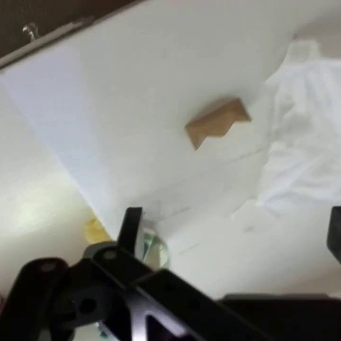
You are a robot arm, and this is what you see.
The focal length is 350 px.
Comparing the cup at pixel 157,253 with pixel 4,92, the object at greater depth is pixel 4,92.
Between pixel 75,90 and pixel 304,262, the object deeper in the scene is pixel 304,262.
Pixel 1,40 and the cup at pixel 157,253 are 127.3 cm apart.
